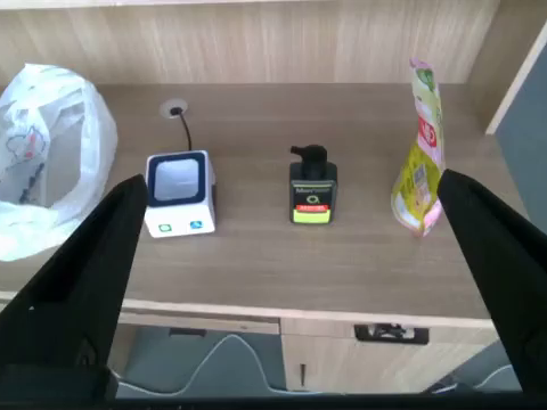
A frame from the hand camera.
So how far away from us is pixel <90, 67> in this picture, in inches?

I'd estimate 29.5 in.

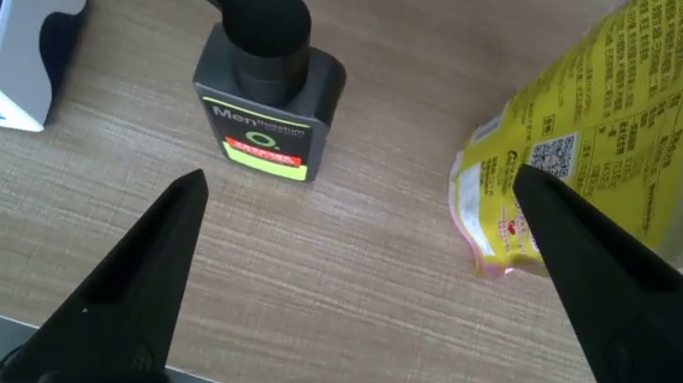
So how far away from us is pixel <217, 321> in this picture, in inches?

I'd estimate 9.2 in.

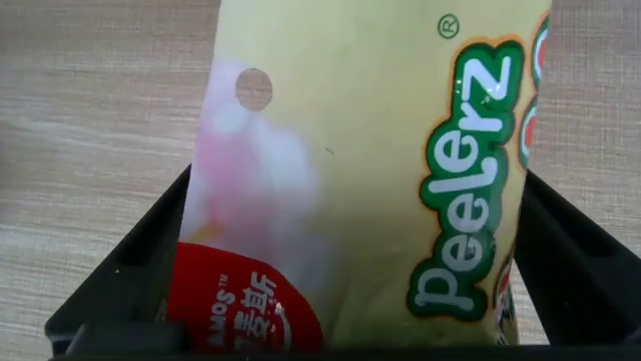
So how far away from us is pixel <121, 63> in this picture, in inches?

I'd estimate 9.4 in.

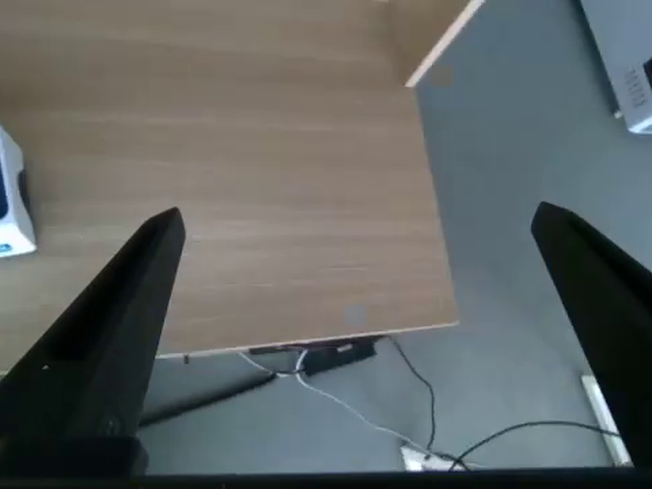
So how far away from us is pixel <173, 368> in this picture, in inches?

I'd estimate 43.4 in.

